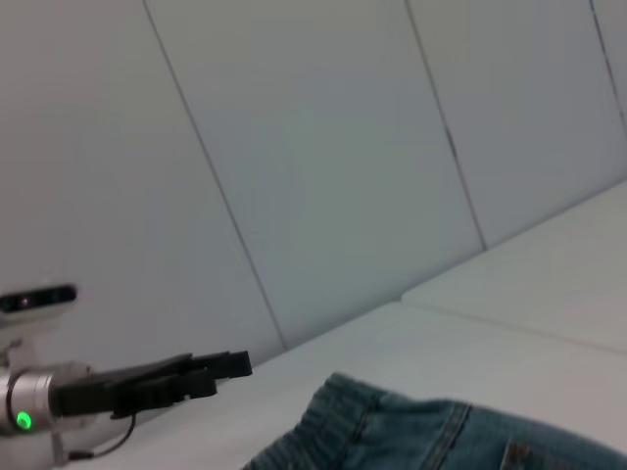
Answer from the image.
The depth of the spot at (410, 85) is 95.4 centimeters.
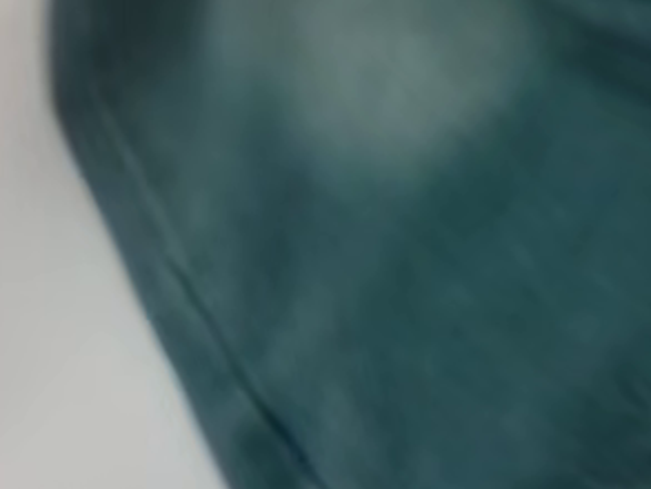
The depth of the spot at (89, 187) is 46.4 centimeters.
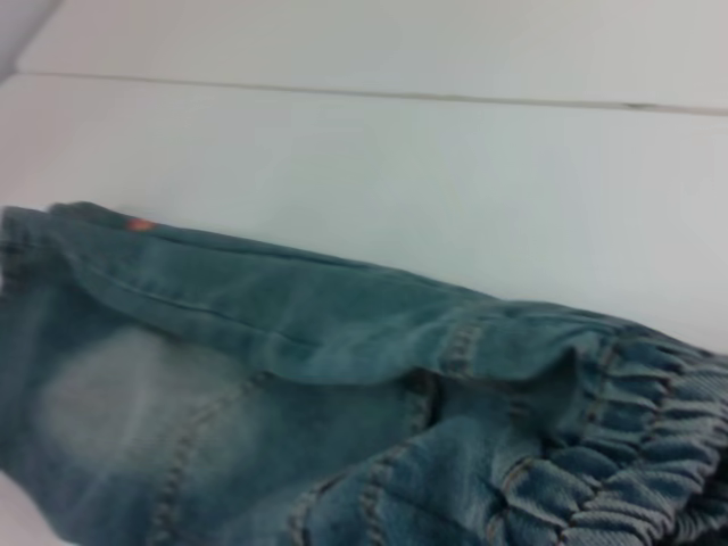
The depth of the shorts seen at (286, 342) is 36.9 centimeters.
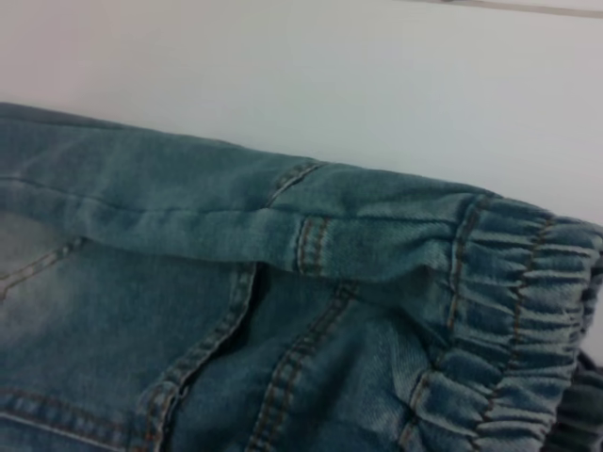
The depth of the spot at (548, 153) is 26.0 centimeters.
